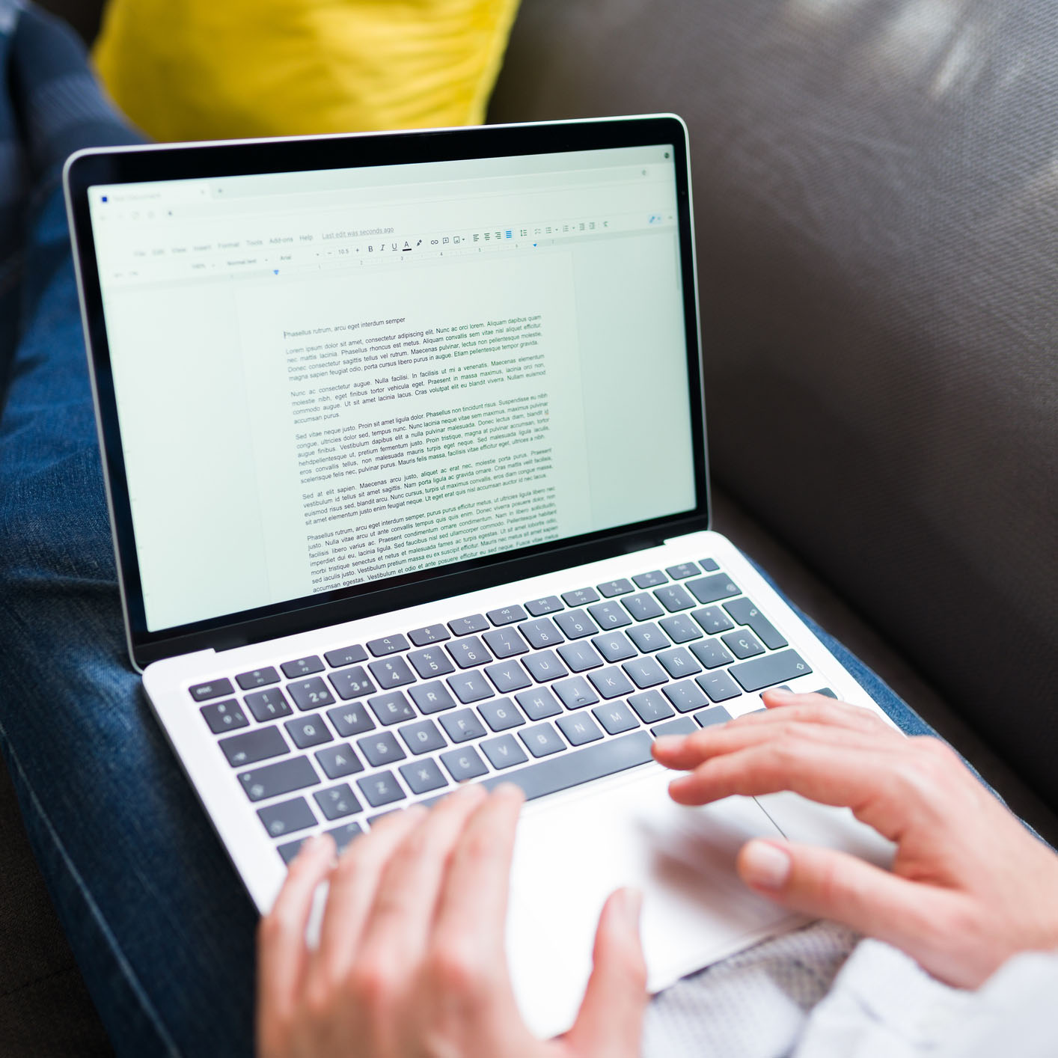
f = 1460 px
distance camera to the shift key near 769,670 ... 71.1 cm
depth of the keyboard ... 66.0 cm
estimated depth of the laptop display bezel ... 66.7 cm
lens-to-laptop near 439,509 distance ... 70.8 cm
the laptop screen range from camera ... 68.6 cm
